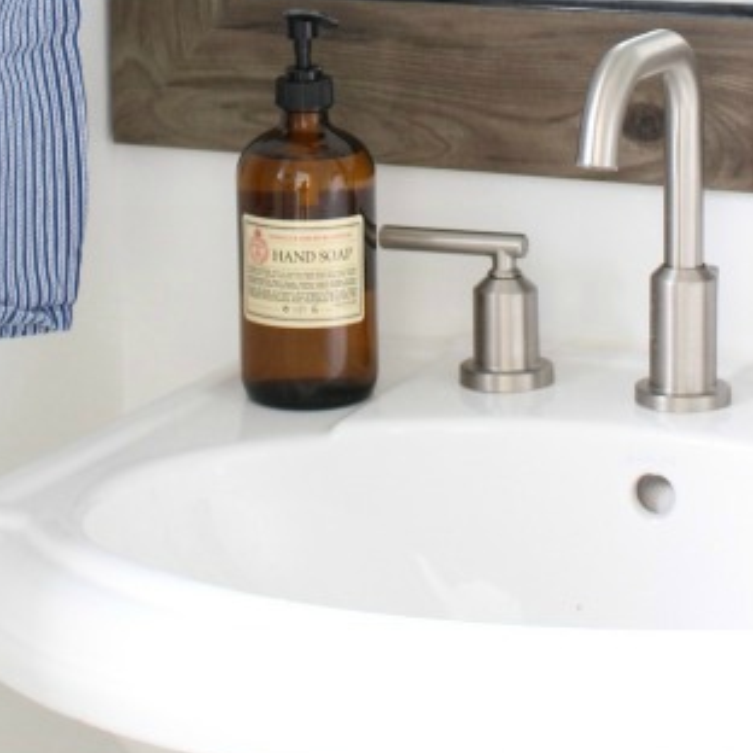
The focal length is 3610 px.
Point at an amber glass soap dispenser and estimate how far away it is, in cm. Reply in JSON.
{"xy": [307, 244], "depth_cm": 185.1}
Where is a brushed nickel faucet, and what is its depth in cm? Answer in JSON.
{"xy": [679, 213], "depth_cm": 183.0}
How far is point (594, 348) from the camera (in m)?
1.960
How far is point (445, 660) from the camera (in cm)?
152.9
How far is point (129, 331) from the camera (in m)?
2.112
